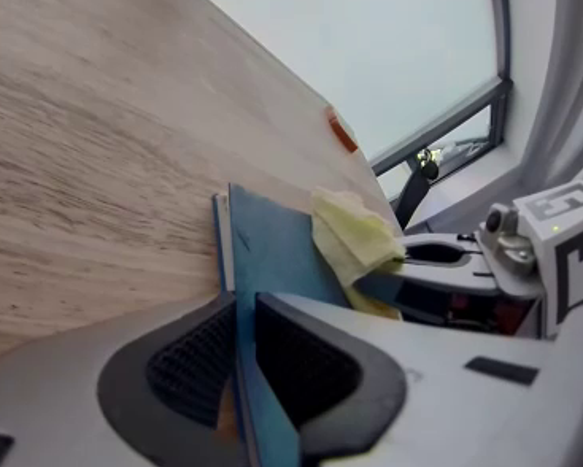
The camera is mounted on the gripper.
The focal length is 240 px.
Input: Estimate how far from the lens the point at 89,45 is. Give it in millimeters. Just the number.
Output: 88
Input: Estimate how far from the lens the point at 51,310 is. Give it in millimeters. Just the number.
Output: 57
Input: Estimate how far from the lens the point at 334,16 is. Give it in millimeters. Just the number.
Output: 687
